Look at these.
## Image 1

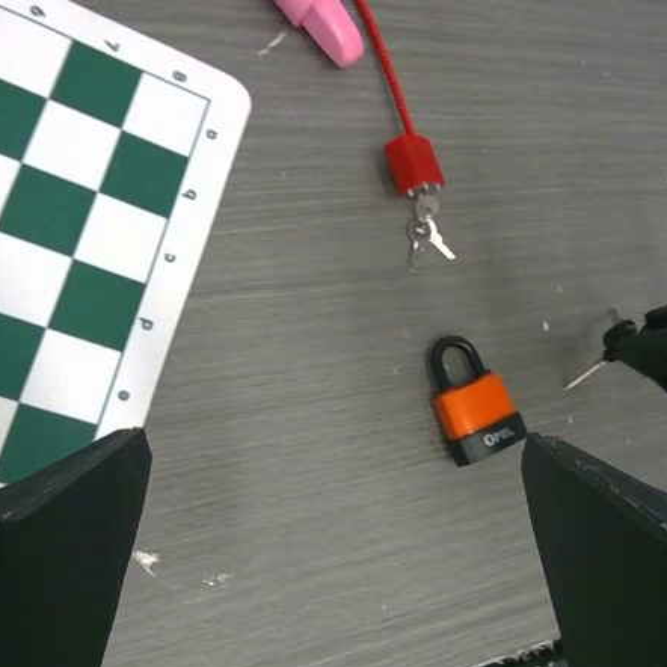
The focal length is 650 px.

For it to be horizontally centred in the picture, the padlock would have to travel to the left.
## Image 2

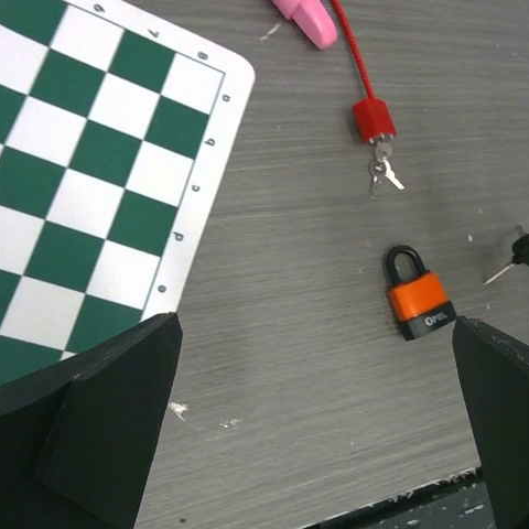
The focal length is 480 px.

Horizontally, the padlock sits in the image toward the right.
